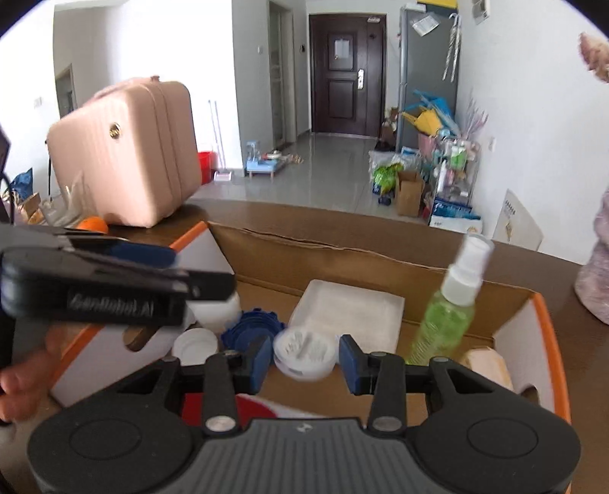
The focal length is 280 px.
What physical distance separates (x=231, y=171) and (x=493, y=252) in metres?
2.771

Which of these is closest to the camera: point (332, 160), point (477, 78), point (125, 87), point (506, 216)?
point (125, 87)

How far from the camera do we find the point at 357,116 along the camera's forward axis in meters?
3.904

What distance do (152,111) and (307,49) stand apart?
4427 mm

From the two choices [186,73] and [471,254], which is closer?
[471,254]

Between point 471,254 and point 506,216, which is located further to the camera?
point 506,216

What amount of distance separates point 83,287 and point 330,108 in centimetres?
469.3

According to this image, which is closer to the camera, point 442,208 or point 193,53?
point 442,208

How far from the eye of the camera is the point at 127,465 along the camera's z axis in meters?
0.035

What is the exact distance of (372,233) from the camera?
1.262ft

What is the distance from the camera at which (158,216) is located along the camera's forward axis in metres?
0.394

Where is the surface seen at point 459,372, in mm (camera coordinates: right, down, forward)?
(49, 31, 77)

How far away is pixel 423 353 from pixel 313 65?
471.4 cm

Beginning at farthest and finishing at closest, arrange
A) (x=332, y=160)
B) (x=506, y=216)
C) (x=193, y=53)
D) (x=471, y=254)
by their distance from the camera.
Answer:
1. (x=332, y=160)
2. (x=193, y=53)
3. (x=506, y=216)
4. (x=471, y=254)

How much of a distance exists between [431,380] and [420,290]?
0.158m

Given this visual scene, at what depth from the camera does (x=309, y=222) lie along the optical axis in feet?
1.347

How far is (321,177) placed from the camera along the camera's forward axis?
2653 millimetres

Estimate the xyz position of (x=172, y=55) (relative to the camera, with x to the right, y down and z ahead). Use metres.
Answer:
(-1.319, -2.168, 1.935)

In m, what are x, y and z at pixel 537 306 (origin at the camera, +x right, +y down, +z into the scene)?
(0.191, 0.027, 0.174)

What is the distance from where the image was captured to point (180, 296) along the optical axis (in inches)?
4.64

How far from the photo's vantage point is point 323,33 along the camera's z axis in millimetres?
3131

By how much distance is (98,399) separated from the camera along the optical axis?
5.3 centimetres

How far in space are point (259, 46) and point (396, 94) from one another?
2.229 meters
